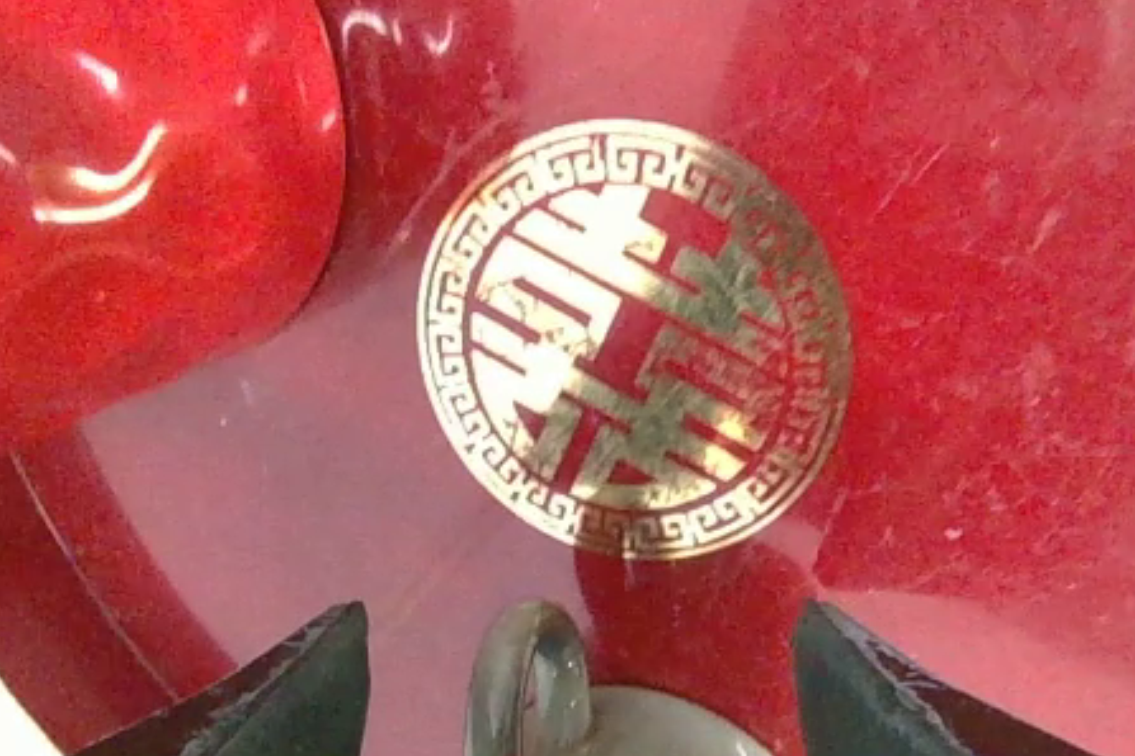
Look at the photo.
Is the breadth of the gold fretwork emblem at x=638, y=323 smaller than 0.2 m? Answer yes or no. yes
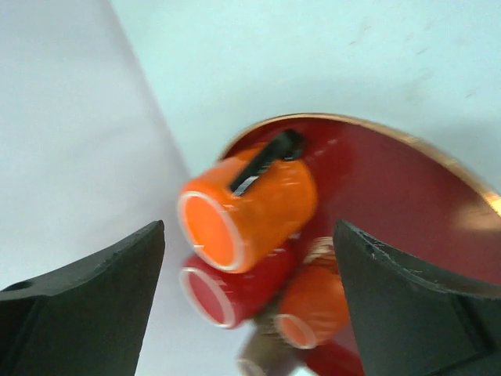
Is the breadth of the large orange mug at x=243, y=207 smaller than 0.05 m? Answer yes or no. no
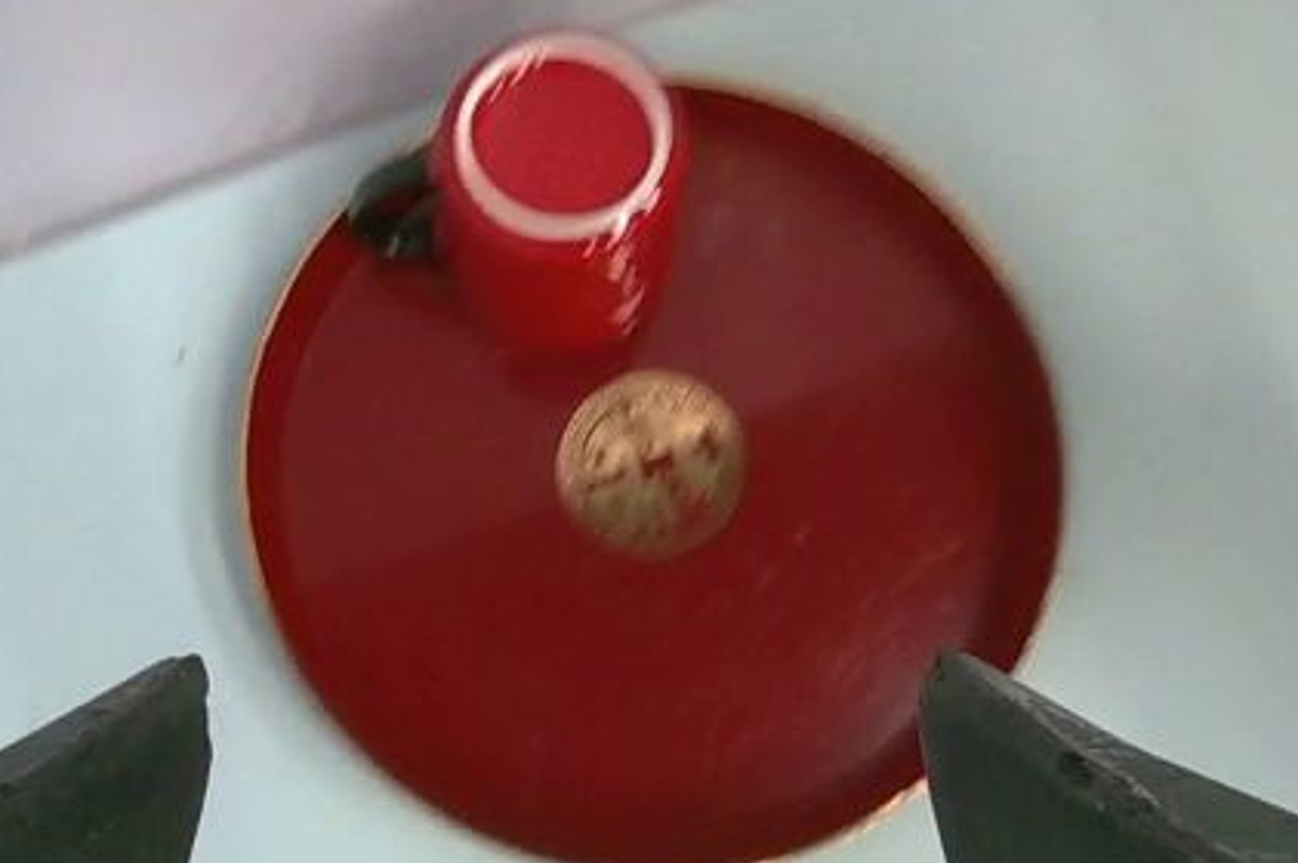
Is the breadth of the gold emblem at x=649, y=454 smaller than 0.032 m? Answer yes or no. no
